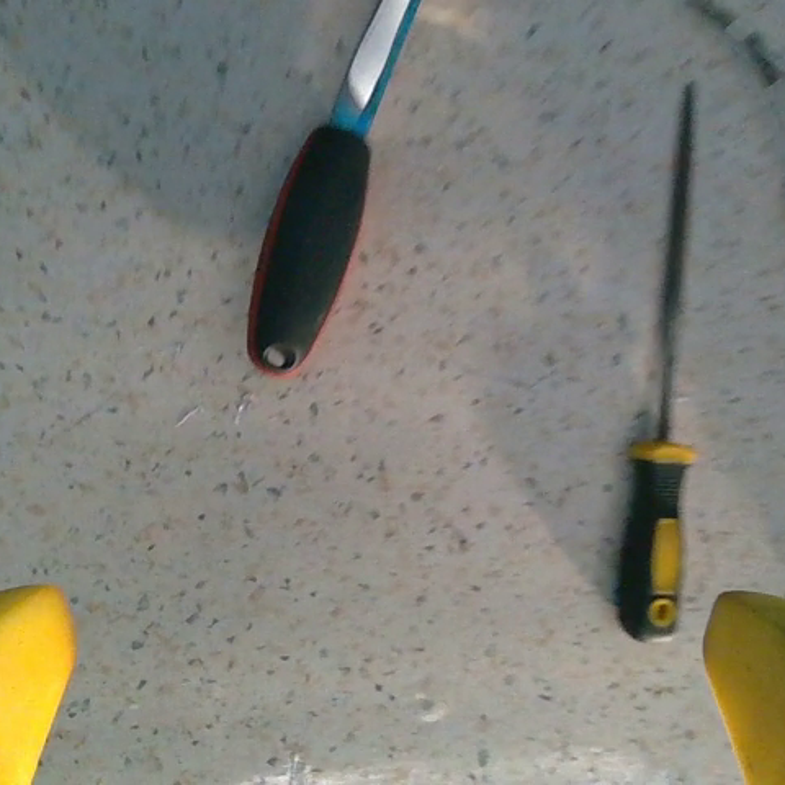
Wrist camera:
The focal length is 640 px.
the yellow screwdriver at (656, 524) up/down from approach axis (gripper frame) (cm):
4.9 down
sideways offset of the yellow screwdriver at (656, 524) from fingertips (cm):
8.1 right
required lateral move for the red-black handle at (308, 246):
left
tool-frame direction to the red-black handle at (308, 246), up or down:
up
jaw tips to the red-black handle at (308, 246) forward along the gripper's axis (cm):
9.3
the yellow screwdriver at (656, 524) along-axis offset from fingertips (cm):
8.5
